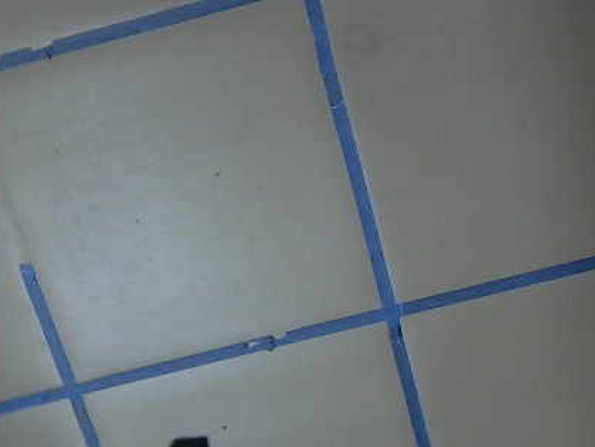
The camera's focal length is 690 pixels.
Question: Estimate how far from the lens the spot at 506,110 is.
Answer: 45.9 cm

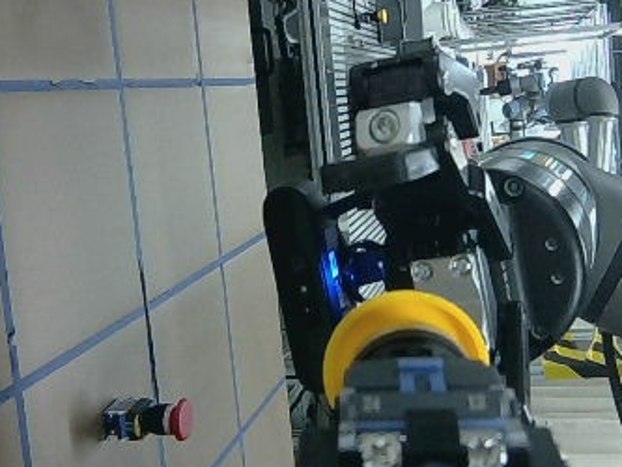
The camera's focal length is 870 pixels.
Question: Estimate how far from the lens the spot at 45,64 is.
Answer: 76.9 cm

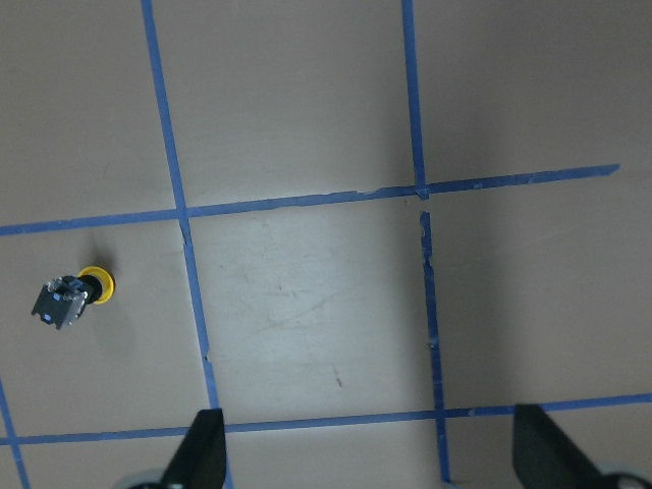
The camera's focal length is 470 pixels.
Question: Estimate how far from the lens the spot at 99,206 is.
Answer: 47.8 cm

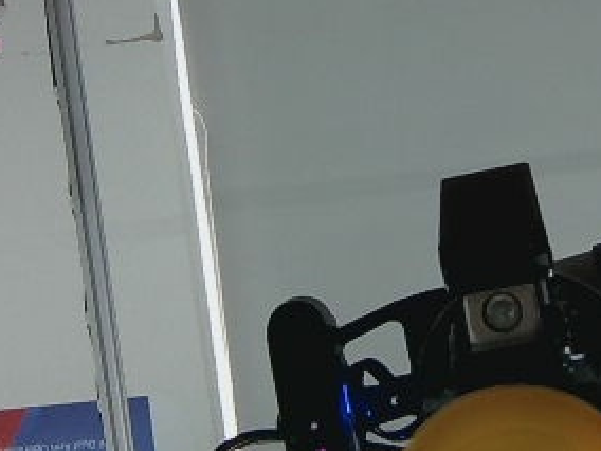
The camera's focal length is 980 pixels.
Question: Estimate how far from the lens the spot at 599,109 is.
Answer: 237.7 cm

